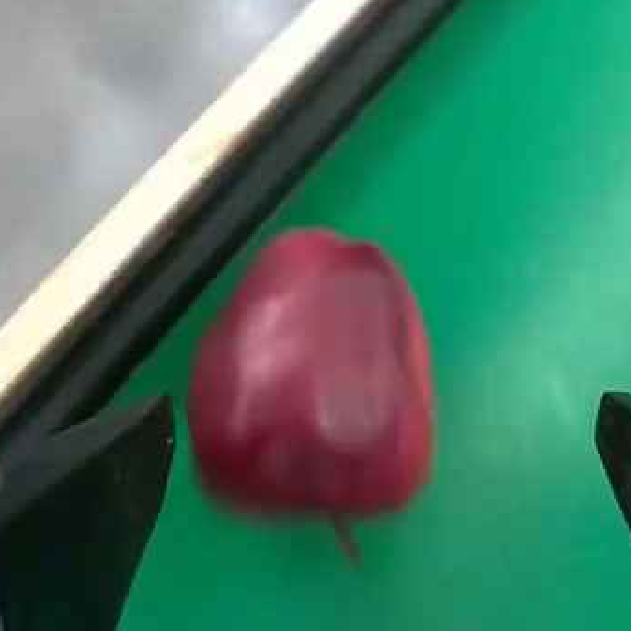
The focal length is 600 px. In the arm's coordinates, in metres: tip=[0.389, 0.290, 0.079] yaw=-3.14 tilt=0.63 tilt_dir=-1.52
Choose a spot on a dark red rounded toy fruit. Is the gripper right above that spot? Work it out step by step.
Dark red rounded toy fruit: at (311, 396)
Where the gripper would land: (389, 434)
Gap right in the picture ≈ -0.017 m
Gap up in the picture ≈ 0.008 m
Picture right, in the arm's axes = (cos(yaw), sin(yaw)) = (cos(-3.14), sin(-3.14)) = (-1.000, -0.002)
Picture up, in the arm's axes = (-sin(yaw), cos(yaw)) = (0.002, -1.000)
Move = gap right × picture right + gap up × picture up = -0.017 × (-1.000, -0.002) + 0.008 × (0.002, -1.000) = (0.017, -0.008) m
Goal = tip + move = (0.389, 0.290) + (0.017, -0.008) = (0.406, 0.282) m
Length of the move = √(0.017² + (-0.008)²) = 0.019 m
Lined up (within 0.02 m)? 0.019 < 0.02, so yes
